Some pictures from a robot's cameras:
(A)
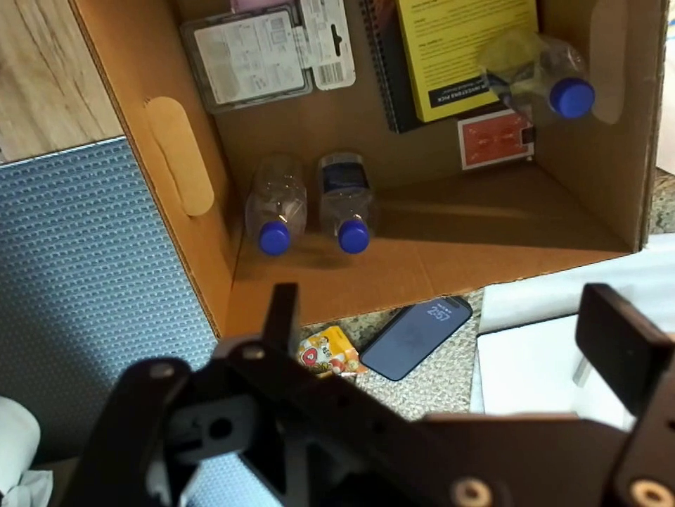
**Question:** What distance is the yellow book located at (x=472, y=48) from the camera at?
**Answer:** 55.6cm

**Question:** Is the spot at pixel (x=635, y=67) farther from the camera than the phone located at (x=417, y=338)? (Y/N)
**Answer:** N

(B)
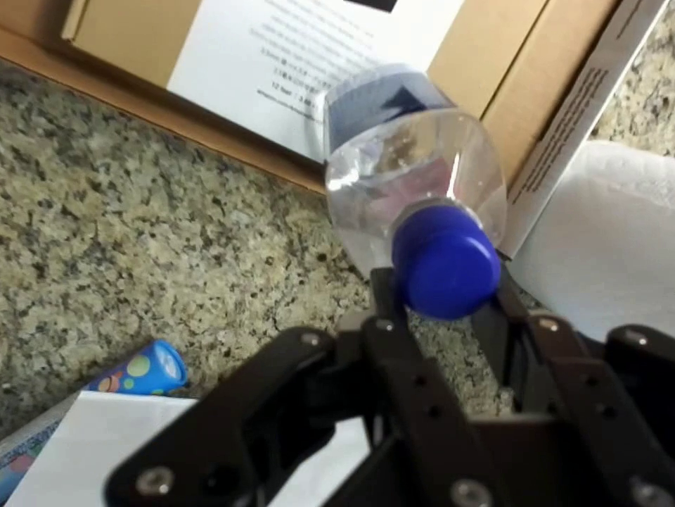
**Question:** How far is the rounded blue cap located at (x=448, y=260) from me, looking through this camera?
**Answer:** 14.4cm

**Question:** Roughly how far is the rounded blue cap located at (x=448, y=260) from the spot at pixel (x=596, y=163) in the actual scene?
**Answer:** 24.9cm

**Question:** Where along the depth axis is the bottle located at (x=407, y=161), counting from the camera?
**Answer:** 18.4cm

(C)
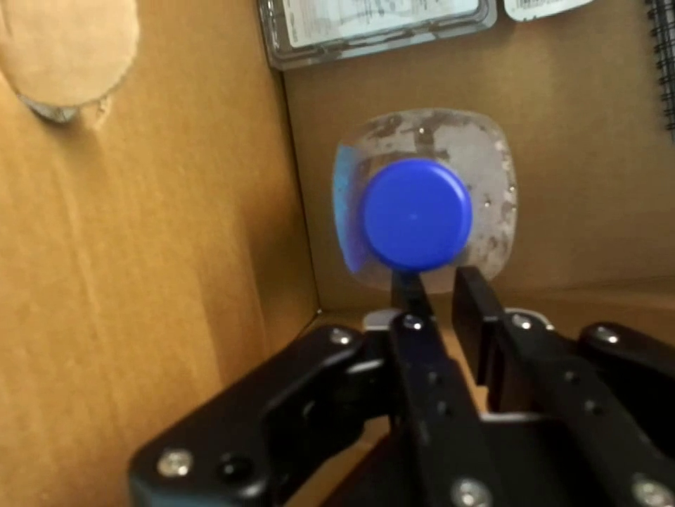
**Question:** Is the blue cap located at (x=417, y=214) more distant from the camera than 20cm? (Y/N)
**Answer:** N

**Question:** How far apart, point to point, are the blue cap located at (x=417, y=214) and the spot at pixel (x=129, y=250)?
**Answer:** 8.3cm

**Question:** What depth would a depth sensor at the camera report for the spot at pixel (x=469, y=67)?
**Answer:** 28.5cm

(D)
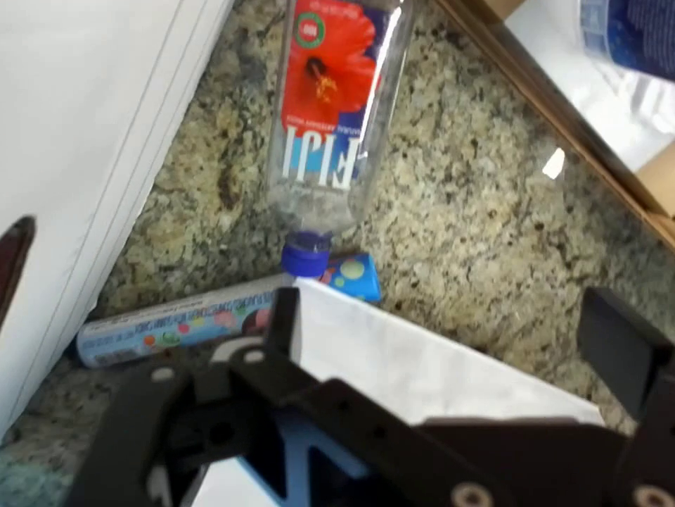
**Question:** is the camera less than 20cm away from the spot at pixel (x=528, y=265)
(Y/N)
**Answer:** N

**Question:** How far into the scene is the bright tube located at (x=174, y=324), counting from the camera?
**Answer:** 36.6cm

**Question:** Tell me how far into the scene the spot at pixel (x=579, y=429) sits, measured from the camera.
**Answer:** 9.3cm

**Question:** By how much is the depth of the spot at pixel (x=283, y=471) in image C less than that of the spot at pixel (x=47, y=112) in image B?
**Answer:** 19.6cm

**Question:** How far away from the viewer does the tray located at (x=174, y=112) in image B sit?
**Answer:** 29.1cm

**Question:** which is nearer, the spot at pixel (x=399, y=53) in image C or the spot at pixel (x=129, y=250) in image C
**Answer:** the spot at pixel (x=129, y=250) in image C

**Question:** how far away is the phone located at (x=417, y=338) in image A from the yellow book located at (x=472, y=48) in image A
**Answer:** 34.0cm

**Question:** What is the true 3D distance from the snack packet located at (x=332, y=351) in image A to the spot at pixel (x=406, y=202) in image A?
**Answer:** 21.0cm

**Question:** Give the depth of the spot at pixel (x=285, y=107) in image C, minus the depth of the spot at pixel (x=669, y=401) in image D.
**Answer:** 21.6cm

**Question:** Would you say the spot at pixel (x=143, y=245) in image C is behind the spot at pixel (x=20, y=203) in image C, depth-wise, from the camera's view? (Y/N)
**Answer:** Y

